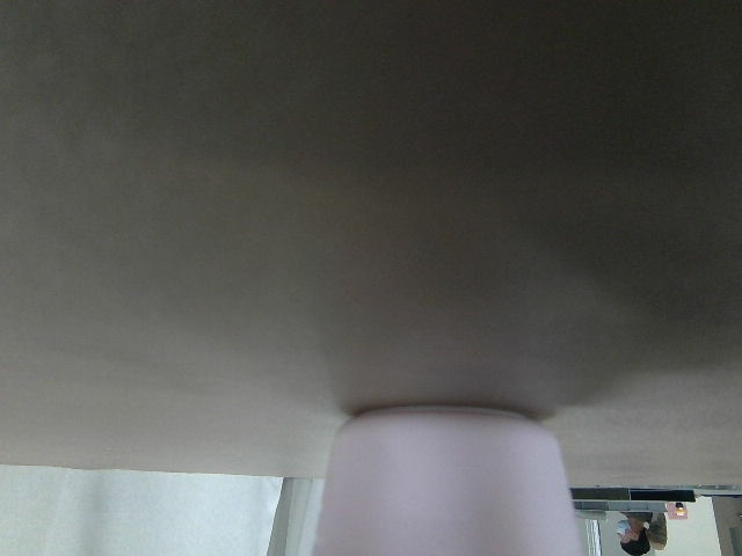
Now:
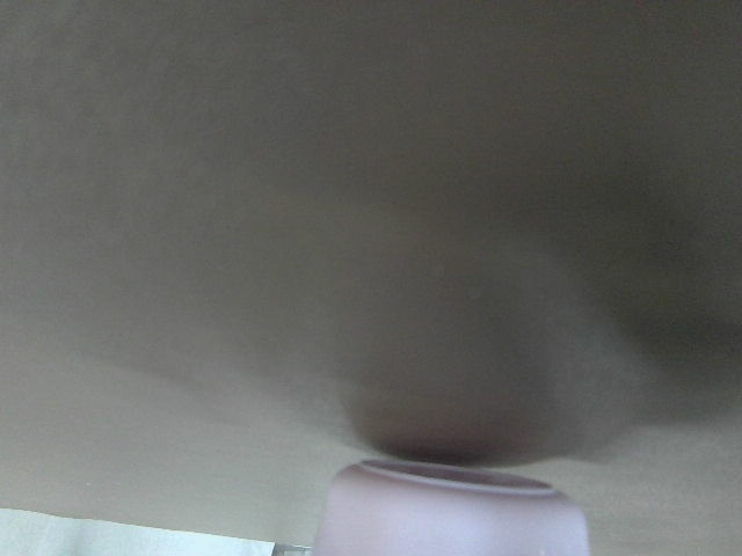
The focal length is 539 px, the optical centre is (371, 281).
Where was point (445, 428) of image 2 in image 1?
[438, 386]
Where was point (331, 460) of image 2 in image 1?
[328, 416]
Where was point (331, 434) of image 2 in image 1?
[324, 396]
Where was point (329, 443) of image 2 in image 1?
[324, 403]
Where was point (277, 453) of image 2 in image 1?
[274, 413]
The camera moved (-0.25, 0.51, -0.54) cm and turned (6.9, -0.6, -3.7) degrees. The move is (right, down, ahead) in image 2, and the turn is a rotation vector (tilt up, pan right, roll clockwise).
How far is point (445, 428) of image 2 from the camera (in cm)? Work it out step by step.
In image 1: (438, 386)
Lens distortion: small
Without the rotation = (438, 386) rotated by (-6.9, 0.6, 3.7) degrees = (437, 460)
Disparity in y = 460 − 428 = 32 px
Pixels from centre = 460 − 281 = 179 px
Depth = (focal length × move down − pixels from centre × move ahead) ÷ disparity = (539 × 0.51 − 179 × (-0.54)) ÷ 32 = (274.89 − (-96.66)) ÷ 32 = 371.55 ÷ 32 = 11.6 cm
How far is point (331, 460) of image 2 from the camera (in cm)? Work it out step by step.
In image 1: (328, 416)
Lens distortion: small
Without the rotation = (328, 416) rotated by (-6.9, 0.6, 3.7) degrees = (321, 484)
Disparity in y = 484 − 460 = 24 px
Pixels from centre = 484 − 281 = 203 px
Depth = (focal length × move down − pixels from centre × move ahead) ÷ disparity = (539 × 0.51 − 203 × (-0.54)) ÷ 24 = (274.89 − (-109.62)) ÷ 24 = 384.51 ÷ 24 = 16.0 cm
